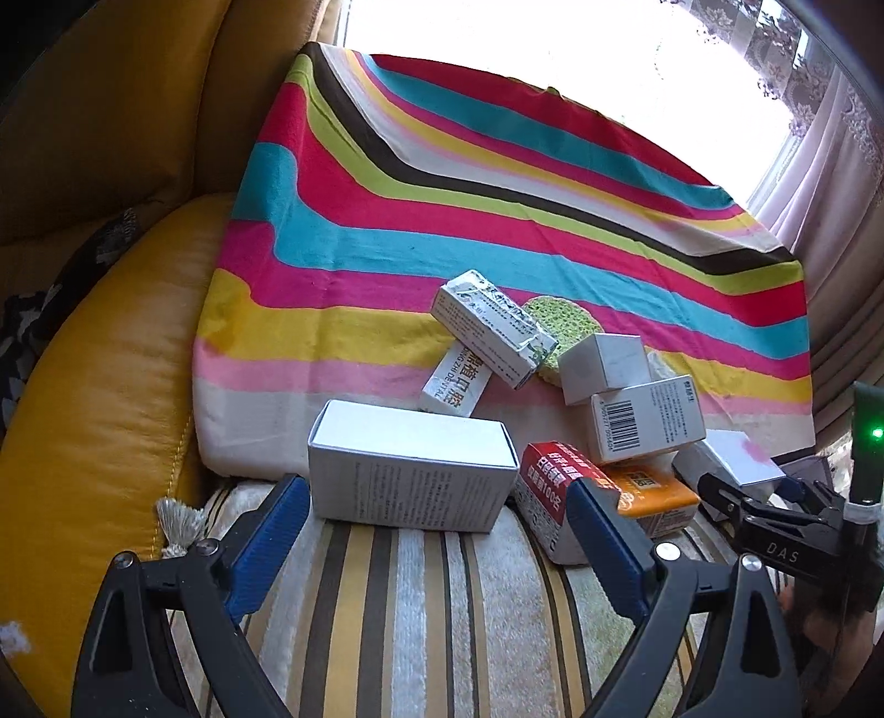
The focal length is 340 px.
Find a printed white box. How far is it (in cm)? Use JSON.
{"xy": [388, 467], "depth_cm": 12.6}
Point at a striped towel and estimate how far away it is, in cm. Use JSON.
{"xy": [394, 175], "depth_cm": 34.0}
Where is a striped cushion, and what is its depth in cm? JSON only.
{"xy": [373, 619], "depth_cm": 9.8}
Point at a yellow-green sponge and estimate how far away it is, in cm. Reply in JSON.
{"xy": [569, 322], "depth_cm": 24.1}
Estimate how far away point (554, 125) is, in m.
0.448
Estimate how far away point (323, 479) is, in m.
0.128
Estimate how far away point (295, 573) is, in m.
0.110
